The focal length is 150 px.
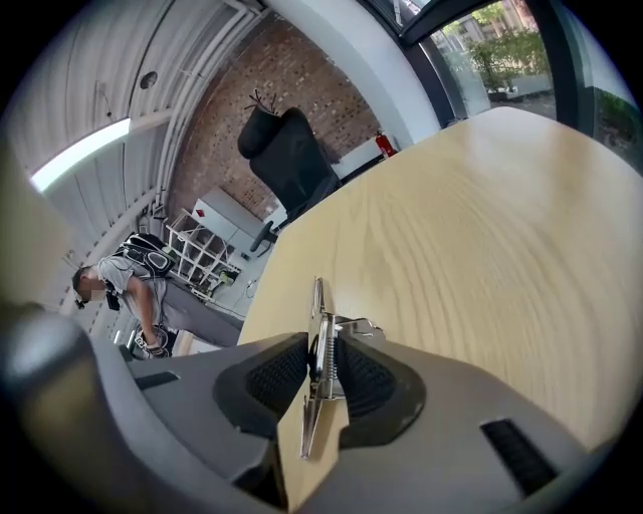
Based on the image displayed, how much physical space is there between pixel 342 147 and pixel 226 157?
6.129 ft

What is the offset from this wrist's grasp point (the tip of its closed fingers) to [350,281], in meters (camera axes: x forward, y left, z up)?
(0.054, -0.036, 0.028)

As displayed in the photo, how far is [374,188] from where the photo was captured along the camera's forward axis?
230 mm

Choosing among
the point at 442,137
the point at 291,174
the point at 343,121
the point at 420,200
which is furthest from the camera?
the point at 343,121

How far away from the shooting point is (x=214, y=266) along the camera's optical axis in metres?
3.44

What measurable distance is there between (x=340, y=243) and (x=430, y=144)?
23.6 cm

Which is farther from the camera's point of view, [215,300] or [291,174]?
[215,300]

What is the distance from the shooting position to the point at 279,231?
3062mm

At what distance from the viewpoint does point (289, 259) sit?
29.4cm

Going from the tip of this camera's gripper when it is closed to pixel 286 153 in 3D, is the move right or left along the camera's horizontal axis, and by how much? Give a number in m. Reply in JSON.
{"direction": "left", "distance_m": 0.186}

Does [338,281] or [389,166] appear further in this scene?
[389,166]

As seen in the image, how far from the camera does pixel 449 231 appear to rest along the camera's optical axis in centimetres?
11.0

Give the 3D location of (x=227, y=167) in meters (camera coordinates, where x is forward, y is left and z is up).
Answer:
(2.130, 1.629, 1.569)

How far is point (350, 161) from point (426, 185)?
7.639 ft

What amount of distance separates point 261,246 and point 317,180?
236.5 cm

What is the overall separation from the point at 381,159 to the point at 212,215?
2.87 meters

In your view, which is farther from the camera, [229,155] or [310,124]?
[229,155]

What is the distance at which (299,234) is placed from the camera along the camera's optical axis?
32.9 cm

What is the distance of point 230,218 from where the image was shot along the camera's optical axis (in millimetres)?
2393

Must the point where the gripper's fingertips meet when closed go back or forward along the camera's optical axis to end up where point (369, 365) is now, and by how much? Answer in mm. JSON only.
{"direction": "back", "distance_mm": 40}

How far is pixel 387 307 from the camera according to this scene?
0.12 meters

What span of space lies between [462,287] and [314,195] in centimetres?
52.5

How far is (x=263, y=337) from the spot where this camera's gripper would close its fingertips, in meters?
0.15

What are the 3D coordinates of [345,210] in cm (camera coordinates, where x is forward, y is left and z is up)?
(25.3, -3.8, 8.3)

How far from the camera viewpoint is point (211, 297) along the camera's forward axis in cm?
371.3

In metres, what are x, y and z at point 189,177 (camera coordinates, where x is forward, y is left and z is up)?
(2.209, 2.617, 1.603)

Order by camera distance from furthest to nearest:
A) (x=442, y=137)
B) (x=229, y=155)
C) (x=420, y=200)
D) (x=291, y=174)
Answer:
(x=229, y=155), (x=291, y=174), (x=442, y=137), (x=420, y=200)
